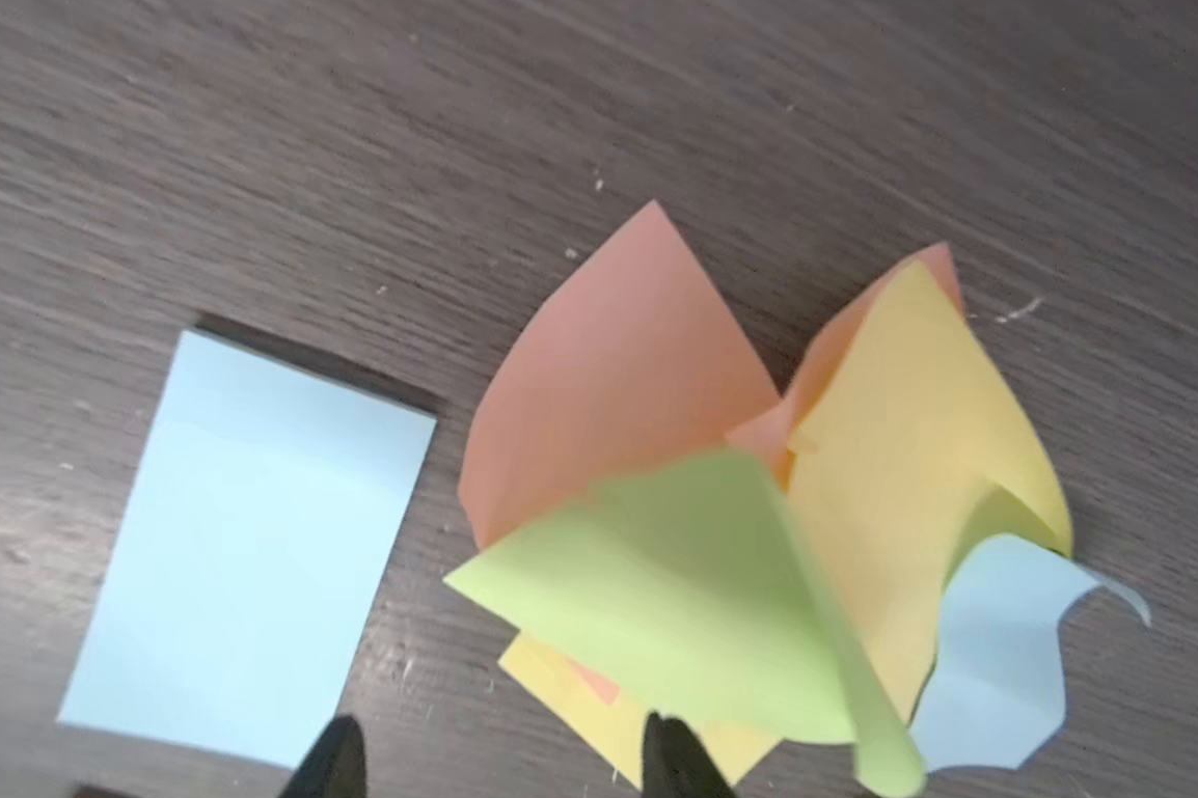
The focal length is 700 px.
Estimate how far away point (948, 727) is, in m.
0.177
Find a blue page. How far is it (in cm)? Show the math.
Position in the image: (280, 461)
Endpoints: (186, 744), (310, 373)
Size in the image = sqrt((310 - 186)**2 + (744 - 373)**2) = 391 px
Real size ~ 7.7 cm
Depth = focal length * real size / size in the image = 700 * 7.7 / 391 = 13.8 cm
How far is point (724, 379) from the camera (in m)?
0.148
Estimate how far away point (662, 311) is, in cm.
14.5
